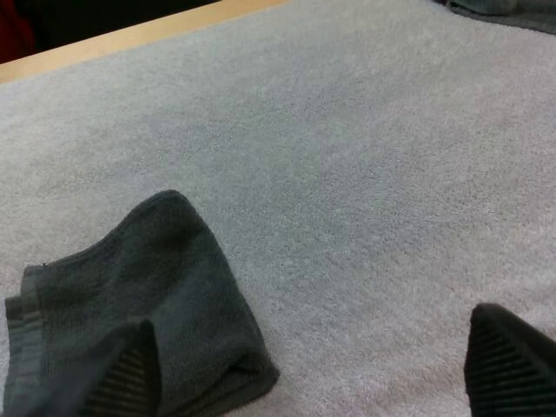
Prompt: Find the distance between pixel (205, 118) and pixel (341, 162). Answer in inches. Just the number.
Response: 5.9

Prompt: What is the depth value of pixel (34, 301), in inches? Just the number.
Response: 13.0

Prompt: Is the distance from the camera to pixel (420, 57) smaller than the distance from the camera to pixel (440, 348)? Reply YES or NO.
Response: NO

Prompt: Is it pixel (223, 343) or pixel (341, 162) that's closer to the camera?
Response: pixel (223, 343)

